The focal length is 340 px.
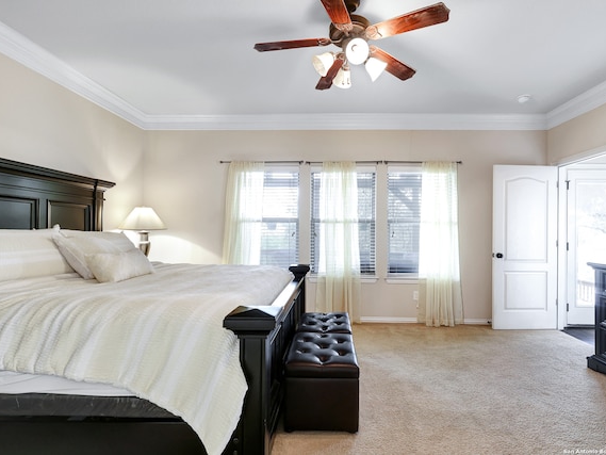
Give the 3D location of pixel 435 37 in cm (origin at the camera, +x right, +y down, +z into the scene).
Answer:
(101, -145, 252)

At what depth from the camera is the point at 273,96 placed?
374 centimetres

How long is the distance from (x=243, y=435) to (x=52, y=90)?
3363 millimetres

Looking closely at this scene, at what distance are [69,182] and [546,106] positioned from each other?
5125 mm

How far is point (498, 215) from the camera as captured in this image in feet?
13.2

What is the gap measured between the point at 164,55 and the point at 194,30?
0.55 meters

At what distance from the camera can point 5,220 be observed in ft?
8.27

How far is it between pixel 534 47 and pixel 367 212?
237cm

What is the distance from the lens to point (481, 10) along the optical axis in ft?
7.19

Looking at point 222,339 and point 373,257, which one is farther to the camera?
point 373,257

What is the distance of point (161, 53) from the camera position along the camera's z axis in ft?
9.50

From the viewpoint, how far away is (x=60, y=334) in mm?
1417

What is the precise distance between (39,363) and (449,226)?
160 inches

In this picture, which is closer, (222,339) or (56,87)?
(222,339)

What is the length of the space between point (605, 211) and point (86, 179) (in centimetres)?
612

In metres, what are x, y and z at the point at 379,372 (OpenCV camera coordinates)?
(0.65, 1.22, 2.80)

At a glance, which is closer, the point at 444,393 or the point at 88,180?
the point at 444,393

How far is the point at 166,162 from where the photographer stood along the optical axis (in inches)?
179

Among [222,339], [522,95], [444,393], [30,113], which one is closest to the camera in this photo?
[222,339]

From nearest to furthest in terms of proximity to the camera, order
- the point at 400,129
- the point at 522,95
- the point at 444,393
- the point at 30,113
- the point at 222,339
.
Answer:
the point at 222,339 → the point at 444,393 → the point at 30,113 → the point at 522,95 → the point at 400,129

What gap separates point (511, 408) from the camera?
2201 mm

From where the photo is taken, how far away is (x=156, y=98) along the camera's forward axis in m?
3.90

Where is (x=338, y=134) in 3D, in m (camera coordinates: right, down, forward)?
(0.46, -1.21, 4.38)
